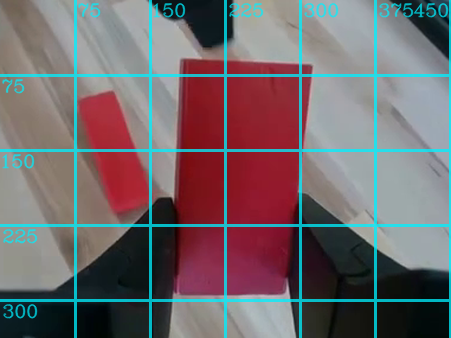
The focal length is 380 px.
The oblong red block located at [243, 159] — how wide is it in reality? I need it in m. 0.029 metres
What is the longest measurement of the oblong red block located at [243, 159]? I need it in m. 0.058 metres
